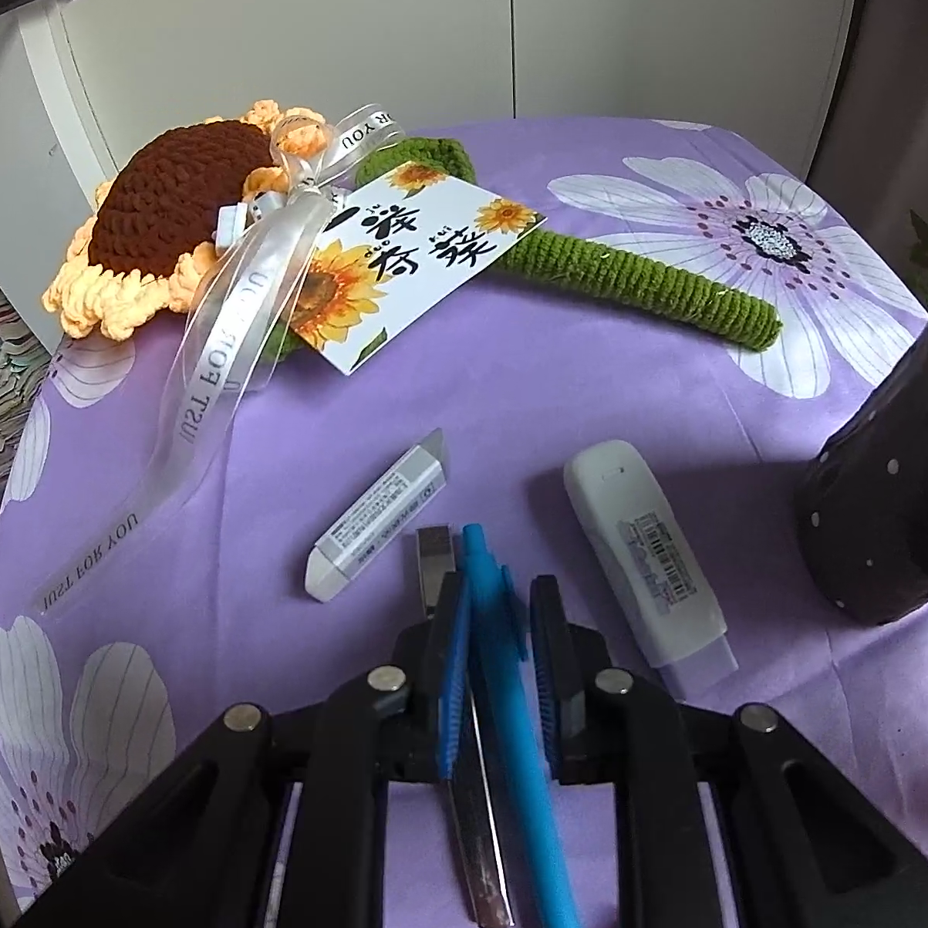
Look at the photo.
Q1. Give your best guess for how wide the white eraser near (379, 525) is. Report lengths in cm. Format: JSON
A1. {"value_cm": 1.6}

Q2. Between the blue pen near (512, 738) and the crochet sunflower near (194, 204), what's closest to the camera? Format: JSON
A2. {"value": "blue pen"}

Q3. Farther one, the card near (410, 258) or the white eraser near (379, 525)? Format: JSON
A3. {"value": "card"}

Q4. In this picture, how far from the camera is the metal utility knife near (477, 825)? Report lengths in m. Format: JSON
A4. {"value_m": 0.099}

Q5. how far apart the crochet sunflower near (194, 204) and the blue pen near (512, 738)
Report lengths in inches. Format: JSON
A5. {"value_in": 10.4}

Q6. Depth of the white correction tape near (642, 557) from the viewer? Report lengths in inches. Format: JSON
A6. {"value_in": 4.8}

